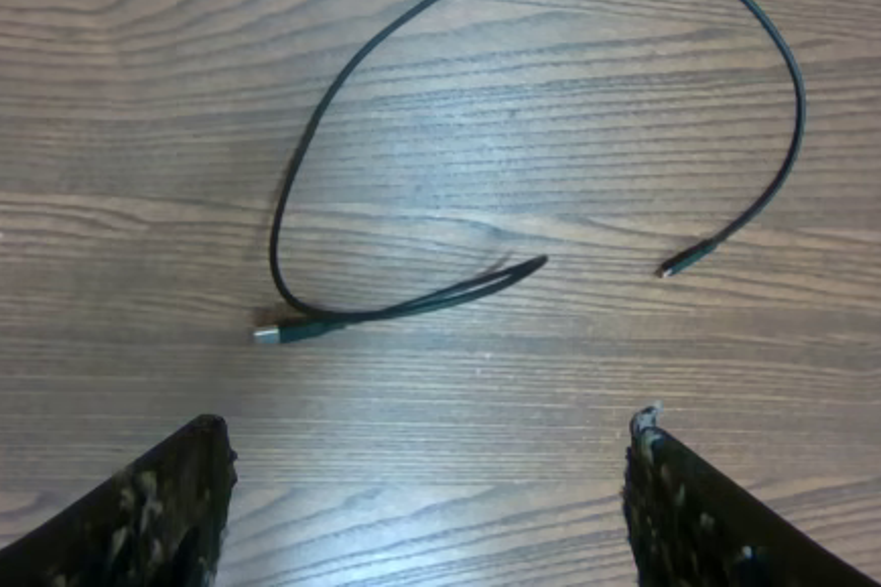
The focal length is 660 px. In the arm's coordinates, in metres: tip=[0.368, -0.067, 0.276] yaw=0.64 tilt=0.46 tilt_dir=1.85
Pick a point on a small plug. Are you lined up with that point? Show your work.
Small plug: at (705, 248)
Spot straight below the gripper: (350, 266)
Offset right in the picture ≈ 0.216 m
Offset up in the picture ≈ 0.010 m
Picture right, in the arm's axes = (cos(yaw), sin(yaw)) = (cos(0.64), sin(0.64)) = (0.802, 0.597)
Picture up, in the arm's axes = (-sin(yaw), cos(yaw)) = (-0.597, 0.802)
Move = offset right · picture right + offset up · picture up = 0.216 · (0.802, 0.597) + 0.010 · (-0.597, 0.802) = (0.167, 0.137) m
Goal = tip + move = (0.368, -0.067) + (0.167, 0.137) = (0.535, 0.070) m
Distance to move = √(0.167² + 0.137²) = 0.216 m
Lined up (within 0.02 m)? 0.216 ≥ 0.02, so no
